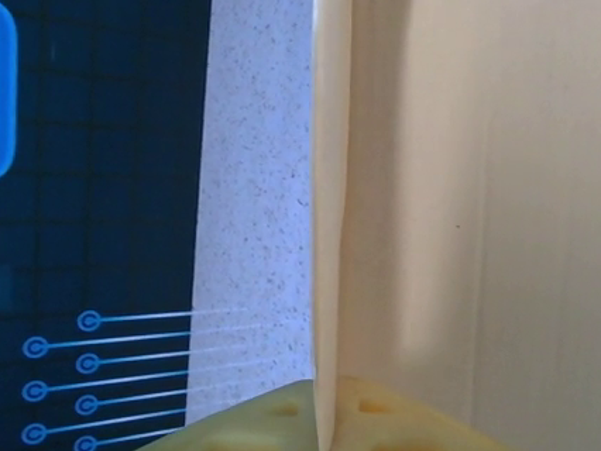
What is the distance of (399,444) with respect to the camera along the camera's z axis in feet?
0.232

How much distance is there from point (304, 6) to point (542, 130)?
0.689ft

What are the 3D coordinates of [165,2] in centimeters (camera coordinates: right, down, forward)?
(-10.6, -17.7, 43.2)

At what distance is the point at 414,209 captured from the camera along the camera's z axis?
14.1cm

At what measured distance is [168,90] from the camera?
0.447 metres

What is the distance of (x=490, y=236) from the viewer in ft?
0.464

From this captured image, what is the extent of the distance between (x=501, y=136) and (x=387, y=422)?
9.1 centimetres

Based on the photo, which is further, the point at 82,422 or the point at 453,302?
the point at 82,422

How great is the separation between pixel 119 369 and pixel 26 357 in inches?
2.90

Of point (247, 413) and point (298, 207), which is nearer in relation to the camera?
point (247, 413)

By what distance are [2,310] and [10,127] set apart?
0.139 metres

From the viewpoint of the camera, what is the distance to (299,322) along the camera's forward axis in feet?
1.048

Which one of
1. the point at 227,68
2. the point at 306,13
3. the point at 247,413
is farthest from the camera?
the point at 227,68

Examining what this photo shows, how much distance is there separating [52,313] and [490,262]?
39.1cm

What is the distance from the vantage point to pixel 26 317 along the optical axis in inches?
17.06

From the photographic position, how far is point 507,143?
140 millimetres

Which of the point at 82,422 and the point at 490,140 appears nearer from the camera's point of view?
the point at 490,140

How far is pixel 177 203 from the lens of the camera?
1.537ft

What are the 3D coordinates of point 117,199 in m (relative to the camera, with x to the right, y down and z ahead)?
(-0.146, -0.021, 0.446)

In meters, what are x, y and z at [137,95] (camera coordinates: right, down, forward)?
(-0.129, -0.104, 0.437)

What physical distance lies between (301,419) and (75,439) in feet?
1.515

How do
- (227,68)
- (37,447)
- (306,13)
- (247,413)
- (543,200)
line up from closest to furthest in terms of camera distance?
(247,413)
(543,200)
(306,13)
(227,68)
(37,447)

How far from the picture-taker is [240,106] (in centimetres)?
39.3
